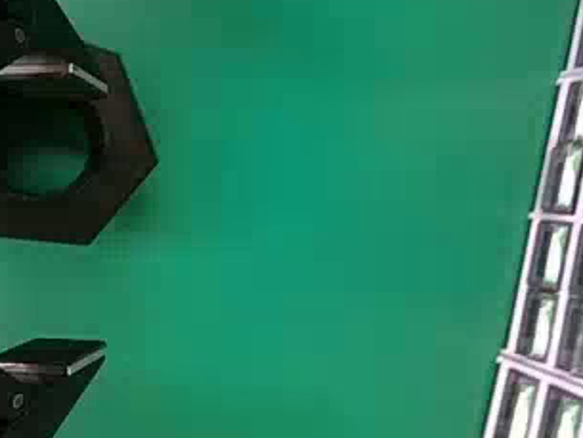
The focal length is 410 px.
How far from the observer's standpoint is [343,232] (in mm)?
387

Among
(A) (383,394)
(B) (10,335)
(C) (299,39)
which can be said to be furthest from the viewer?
(A) (383,394)

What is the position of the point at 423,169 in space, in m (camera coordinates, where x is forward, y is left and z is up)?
(0.413, -0.132, 0.050)

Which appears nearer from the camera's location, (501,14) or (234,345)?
(234,345)

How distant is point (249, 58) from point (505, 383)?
0.433 metres

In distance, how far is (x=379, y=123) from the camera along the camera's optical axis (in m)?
0.390

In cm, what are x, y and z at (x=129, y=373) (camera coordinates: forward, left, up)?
(33.0, 13.1, -12.5)

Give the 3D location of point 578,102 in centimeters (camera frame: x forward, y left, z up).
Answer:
(45.6, -32.0, 13.0)

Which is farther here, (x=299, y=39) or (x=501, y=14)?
(x=501, y=14)

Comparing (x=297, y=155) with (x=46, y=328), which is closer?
(x=46, y=328)

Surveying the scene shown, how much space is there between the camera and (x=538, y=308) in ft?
1.465

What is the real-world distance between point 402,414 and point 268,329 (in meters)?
0.183

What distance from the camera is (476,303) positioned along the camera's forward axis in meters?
0.455

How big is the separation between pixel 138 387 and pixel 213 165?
0.626 ft

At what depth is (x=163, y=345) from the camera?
0.338 metres

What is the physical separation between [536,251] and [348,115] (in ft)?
0.891

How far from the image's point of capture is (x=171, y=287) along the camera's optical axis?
336mm

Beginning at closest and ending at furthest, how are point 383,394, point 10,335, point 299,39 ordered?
1. point 10,335
2. point 299,39
3. point 383,394

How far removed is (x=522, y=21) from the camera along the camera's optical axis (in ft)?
1.463

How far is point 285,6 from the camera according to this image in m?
0.349

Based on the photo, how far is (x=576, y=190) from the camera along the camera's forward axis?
43.6 cm

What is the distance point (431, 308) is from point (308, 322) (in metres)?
0.140

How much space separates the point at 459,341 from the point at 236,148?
1.044 feet
